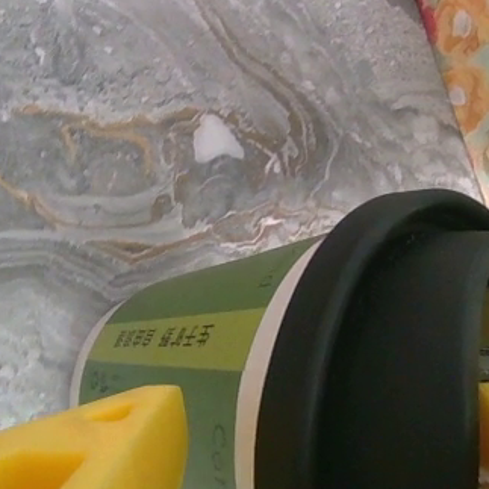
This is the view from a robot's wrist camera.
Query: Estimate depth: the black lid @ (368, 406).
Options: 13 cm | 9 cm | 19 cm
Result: 9 cm
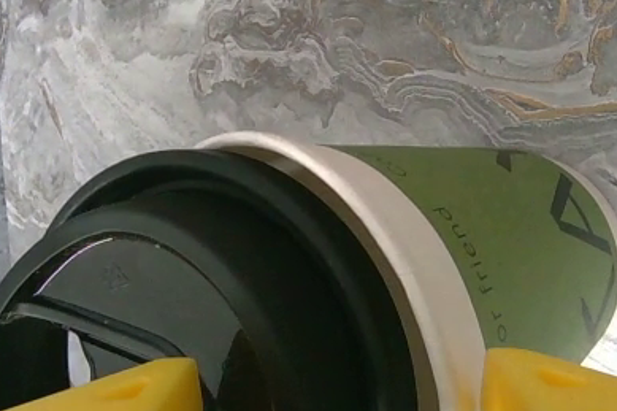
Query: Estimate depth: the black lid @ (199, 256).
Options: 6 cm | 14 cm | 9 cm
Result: 9 cm
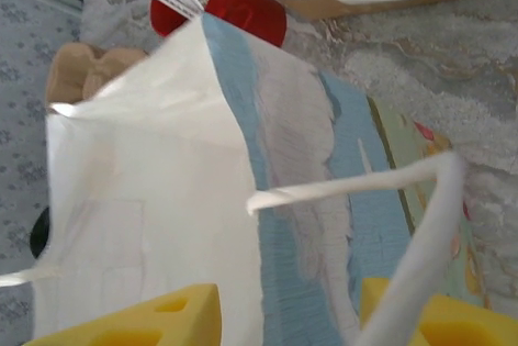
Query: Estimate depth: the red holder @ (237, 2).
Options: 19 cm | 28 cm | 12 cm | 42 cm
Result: 42 cm
